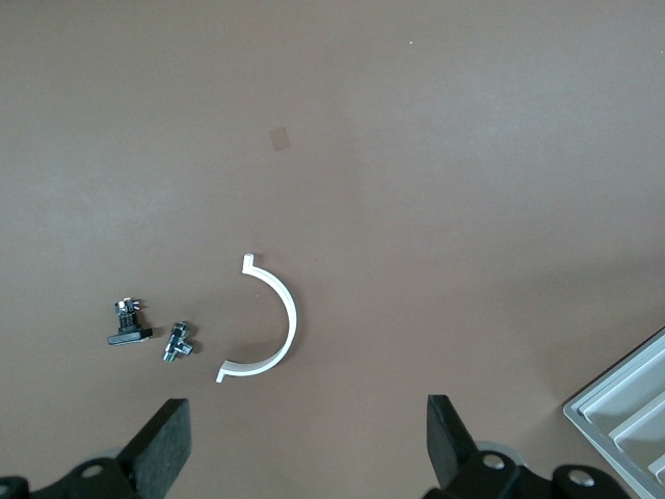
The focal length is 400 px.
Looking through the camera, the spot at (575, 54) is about 0.524 metres away.
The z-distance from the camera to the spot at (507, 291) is 0.569 metres.
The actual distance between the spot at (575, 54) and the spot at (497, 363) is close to 0.433 metres.
